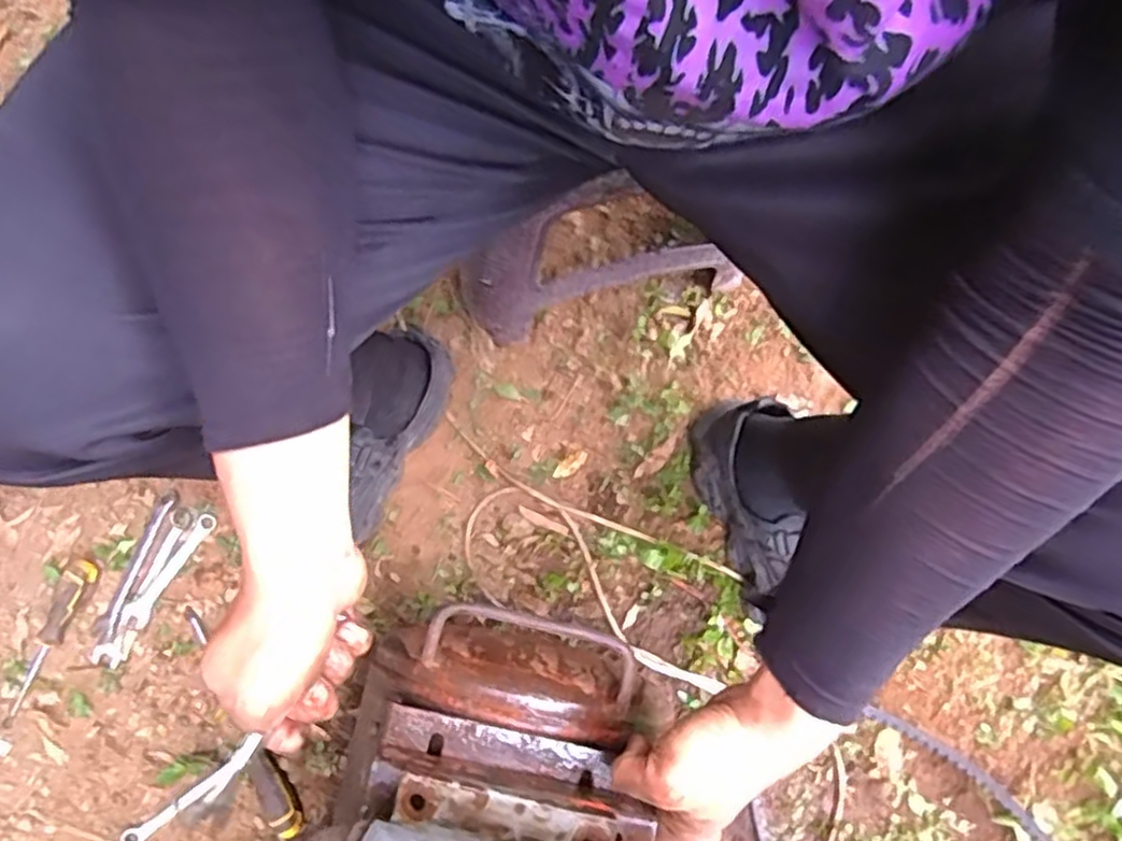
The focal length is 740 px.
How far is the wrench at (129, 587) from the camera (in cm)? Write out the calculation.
Opposite edges: (167, 492), (99, 665)
True size across the line of sight ≈ 20.0 cm
Size in the image = √((167 - 99)² + (665 - 492)²) = 186 px
Distance from the camera = focal length · true size / size in the image = 740 · 20.0 / 186 = 79.6 cm
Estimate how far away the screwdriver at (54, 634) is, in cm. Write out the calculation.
Opposite edges: (96, 562), (0, 728)
True size across the line of sight ≈ 20.5 cm
Size in the image = √((96 - 0)² + (728 - 562)²) = 192 px
Distance from the camera = focal length · true size / size in the image = 740 · 20.5 / 192 = 79.0 cm
